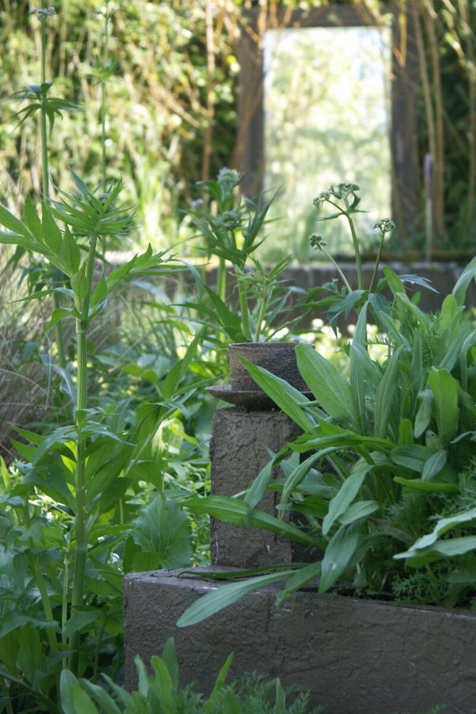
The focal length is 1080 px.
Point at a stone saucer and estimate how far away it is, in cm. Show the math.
Location: (246, 397)
Edge pixels: (205, 390), (312, 398)
Span in pixels = √((312 - 205)² + (398 - 390)²) = 107 px
True span ≈ 19.4 cm
Depth = focal length × true span / span in pixels = 1080 × 19.4 / 107 = 195.8 cm
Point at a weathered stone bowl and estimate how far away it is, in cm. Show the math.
Location: (267, 360)
Edge pixels: (228, 363), (296, 365)
Span in pixels = √((296 - 228)² + (365 - 363)²) = 68 px
True span ≈ 12.5 cm
Depth = focal length × true span / span in pixels = 1080 × 12.5 / 68 = 198.5 cm
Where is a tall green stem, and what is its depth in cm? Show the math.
Location: (79, 458)
Edge pixels: (72, 669), (94, 233)
Span in pixels = √((94 - 72)² + (669 - 233)²) = 437 px
True span ≈ 76.4 cm
Depth = focal length × true span / span in pixels = 1080 × 76.4 / 437 = 188.8 cm
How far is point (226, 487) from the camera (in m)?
1.98
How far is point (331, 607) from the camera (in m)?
1.72
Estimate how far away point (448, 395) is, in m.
1.68
